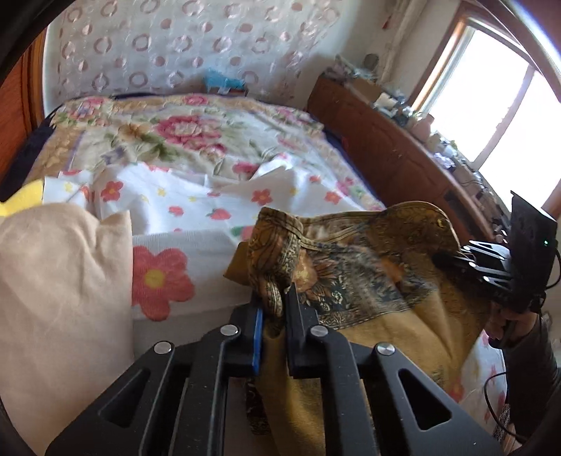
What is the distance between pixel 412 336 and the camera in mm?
120

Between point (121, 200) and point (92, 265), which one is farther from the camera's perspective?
point (121, 200)

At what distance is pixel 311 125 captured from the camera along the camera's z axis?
3.607ft

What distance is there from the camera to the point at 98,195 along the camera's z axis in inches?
11.98

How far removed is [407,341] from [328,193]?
44.4 cm

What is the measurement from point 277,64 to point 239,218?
1.646m

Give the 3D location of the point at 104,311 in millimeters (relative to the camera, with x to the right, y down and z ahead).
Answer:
(-90, 42, 78)

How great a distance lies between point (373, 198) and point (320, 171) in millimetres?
269

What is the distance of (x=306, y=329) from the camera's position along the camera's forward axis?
0.259 feet

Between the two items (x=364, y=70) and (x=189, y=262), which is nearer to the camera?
(x=189, y=262)

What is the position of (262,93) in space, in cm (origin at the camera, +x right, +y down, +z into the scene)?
(-14.9, -116.0, 161.7)

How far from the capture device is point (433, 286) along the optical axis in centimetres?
16.0

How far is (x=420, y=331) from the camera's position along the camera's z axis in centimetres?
12.4

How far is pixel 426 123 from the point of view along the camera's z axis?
1.191 meters

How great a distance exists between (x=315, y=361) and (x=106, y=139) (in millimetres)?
827

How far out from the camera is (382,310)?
13.5 cm

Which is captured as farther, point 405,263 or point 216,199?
point 216,199

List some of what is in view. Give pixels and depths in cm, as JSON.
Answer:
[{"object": "wooden headboard", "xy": [385, 147], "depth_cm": 128.4}]
